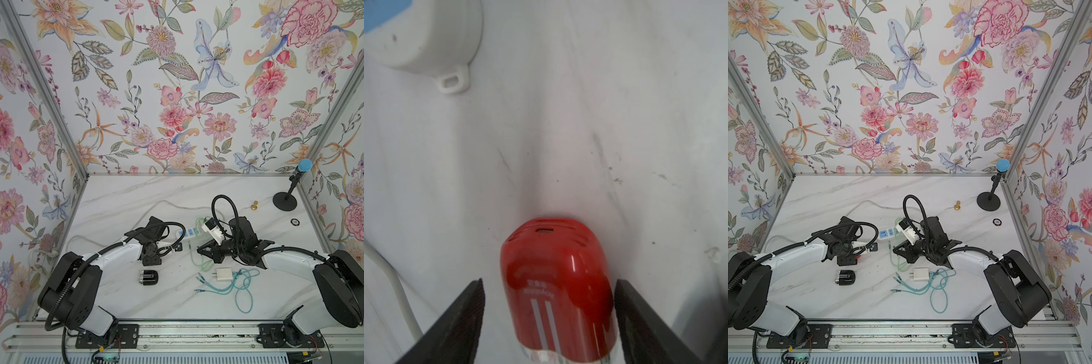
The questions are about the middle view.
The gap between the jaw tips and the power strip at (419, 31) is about 11.4 cm.
